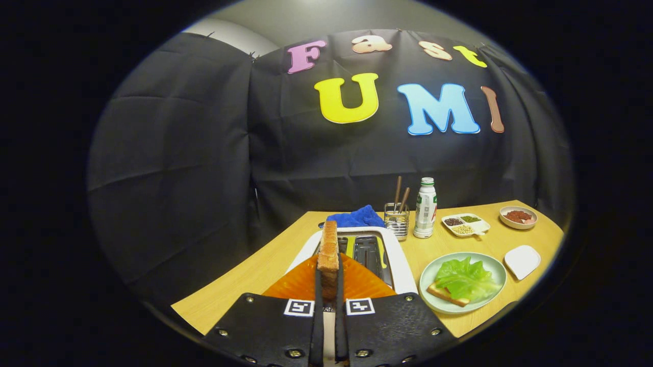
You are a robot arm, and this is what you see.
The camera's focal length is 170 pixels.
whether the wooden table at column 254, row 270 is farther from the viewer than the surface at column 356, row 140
nope
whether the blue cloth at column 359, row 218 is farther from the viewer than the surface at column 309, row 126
nope
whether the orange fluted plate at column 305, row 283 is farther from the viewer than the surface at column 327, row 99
nope
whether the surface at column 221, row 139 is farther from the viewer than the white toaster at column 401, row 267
yep
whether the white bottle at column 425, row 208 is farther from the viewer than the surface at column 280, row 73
nope
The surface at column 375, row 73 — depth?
approximately 0.593 m
